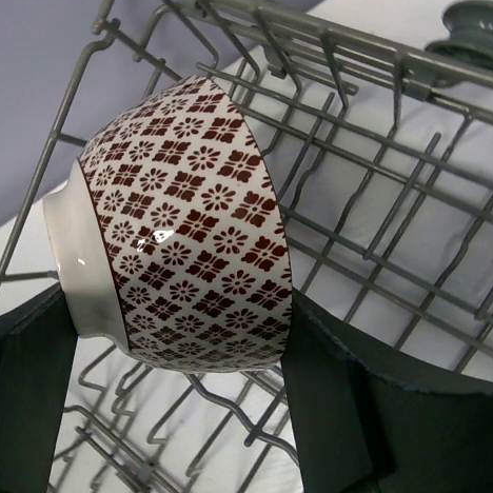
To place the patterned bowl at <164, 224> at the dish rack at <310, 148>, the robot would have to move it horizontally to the right in the image.
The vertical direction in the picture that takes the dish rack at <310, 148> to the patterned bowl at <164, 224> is down.
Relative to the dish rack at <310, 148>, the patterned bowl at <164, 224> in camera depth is closer.
